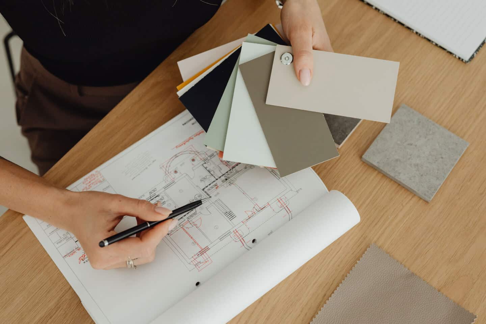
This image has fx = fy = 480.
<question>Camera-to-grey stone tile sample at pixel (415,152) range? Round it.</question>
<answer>approximately 60 centimetres</answer>
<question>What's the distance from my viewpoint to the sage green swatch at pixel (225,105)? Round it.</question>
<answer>approximately 57 centimetres</answer>
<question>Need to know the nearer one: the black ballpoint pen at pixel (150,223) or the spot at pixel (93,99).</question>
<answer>the black ballpoint pen at pixel (150,223)</answer>
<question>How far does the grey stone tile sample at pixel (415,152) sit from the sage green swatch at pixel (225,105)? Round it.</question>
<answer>approximately 24 centimetres</answer>
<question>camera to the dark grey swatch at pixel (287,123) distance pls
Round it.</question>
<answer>approximately 56 centimetres</answer>
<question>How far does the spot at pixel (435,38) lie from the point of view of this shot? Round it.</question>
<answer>approximately 66 centimetres</answer>
